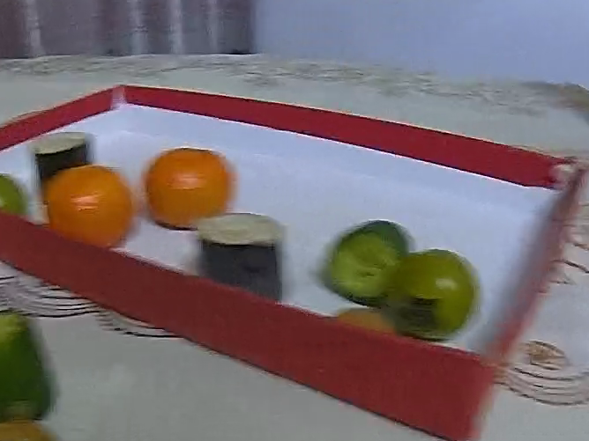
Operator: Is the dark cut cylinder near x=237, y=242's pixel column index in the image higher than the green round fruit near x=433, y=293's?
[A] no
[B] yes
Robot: [A]
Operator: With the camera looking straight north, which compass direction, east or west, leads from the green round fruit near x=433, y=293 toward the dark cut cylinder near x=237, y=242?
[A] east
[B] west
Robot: [B]
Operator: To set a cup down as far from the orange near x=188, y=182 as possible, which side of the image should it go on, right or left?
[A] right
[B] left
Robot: [A]
